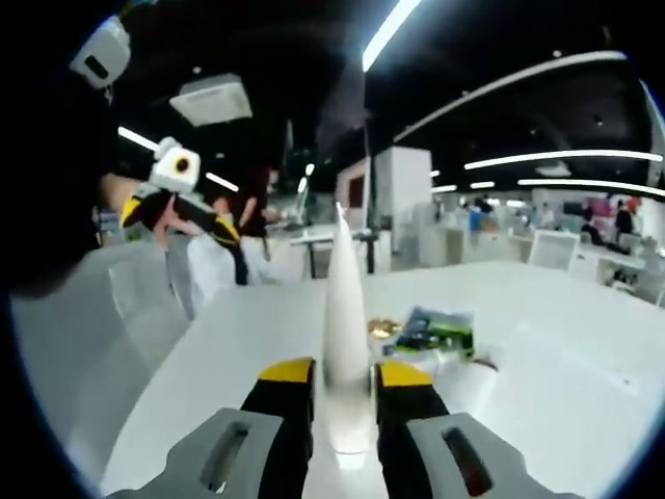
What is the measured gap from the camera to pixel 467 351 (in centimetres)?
25.8

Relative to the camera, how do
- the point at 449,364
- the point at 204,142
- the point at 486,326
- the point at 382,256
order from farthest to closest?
1. the point at 204,142
2. the point at 382,256
3. the point at 486,326
4. the point at 449,364

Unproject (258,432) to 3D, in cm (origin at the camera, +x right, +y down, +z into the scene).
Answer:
(-2.7, 5.3, 4.9)

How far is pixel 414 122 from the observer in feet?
11.187

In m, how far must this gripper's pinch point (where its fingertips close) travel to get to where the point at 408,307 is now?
0.339

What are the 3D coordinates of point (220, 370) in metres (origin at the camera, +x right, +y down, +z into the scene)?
(-0.167, 0.146, 0.232)

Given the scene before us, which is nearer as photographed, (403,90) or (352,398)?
(352,398)

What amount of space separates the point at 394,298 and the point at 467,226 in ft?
9.606

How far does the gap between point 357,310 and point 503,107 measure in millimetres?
4049

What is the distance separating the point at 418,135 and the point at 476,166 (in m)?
1.558

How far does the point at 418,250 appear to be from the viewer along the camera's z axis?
13.253 feet

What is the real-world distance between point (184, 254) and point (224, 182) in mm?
4249

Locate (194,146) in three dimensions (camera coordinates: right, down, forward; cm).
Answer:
(-308.5, -233.4, 324.7)

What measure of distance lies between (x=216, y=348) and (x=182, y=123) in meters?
4.198

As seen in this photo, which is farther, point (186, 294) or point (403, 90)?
point (403, 90)

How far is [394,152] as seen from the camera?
14.124 feet

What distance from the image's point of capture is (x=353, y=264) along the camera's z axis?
0.340 feet

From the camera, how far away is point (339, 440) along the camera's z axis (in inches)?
3.67

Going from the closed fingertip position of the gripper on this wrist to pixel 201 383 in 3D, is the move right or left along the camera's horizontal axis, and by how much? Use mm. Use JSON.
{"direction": "left", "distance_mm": 193}

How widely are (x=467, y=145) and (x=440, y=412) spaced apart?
17.547 feet

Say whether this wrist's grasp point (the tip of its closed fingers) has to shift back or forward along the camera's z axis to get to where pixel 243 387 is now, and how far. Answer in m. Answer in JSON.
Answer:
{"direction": "forward", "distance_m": 0.082}

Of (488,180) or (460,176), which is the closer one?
(488,180)

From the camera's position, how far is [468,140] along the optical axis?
3.700 m

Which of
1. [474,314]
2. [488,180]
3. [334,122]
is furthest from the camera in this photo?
[488,180]

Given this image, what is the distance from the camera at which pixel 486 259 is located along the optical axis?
7.744 feet

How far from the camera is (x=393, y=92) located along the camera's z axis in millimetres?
2521

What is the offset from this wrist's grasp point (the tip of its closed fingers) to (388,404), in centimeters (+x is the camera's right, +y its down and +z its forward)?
(0.5, 0.0, -5.7)
